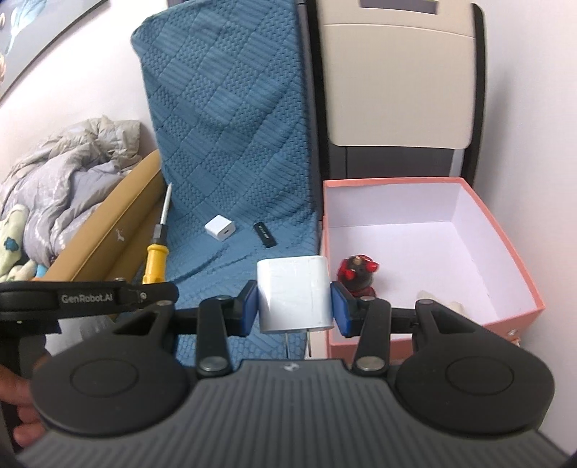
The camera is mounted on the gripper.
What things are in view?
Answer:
Blue quilted cover, open pink-edged bin, red-and-black object, small white item, small black item, yellow-handled tool, grey bedding, black gripper
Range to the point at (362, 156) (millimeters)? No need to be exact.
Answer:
515
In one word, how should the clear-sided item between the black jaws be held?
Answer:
Gently
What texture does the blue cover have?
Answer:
It has a quilted, stitched texture.
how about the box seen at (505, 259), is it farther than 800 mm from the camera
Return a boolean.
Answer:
False
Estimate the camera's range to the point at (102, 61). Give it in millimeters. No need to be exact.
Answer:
662
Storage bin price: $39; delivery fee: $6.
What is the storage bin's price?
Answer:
$39
